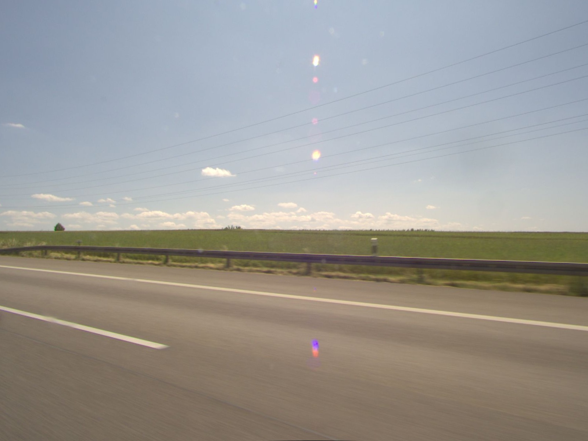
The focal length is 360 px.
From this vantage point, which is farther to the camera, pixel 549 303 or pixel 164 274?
pixel 164 274

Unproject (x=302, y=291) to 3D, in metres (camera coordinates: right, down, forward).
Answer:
(0.23, 1.73, 9.07)

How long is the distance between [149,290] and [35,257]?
1761 centimetres

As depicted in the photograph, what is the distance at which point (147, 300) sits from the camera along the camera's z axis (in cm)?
816

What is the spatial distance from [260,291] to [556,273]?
24.6 ft

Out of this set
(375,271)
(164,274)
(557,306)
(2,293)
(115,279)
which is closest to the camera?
(557,306)

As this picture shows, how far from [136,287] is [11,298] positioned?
2616mm

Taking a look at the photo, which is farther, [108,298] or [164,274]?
[164,274]

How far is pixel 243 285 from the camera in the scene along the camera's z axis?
10173 mm

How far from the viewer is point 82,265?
16689 millimetres

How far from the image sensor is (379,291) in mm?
9091

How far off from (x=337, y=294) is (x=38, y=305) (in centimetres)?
638

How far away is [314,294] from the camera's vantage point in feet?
29.0

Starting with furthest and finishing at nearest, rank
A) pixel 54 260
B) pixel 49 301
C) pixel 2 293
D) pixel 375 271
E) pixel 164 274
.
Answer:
pixel 54 260, pixel 375 271, pixel 164 274, pixel 2 293, pixel 49 301

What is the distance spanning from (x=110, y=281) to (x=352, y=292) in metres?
7.42

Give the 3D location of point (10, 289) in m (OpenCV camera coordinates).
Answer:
(-7.42, 1.74, 9.82)

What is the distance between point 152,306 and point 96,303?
1.40 meters

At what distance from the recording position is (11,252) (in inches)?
1044

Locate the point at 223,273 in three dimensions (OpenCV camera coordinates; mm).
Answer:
(-2539, 1869, 13203)

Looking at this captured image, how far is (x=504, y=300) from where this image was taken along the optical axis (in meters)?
7.71

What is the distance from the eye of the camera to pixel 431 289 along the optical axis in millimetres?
9274

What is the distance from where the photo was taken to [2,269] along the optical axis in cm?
1552

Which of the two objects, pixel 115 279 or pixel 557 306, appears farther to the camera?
pixel 115 279
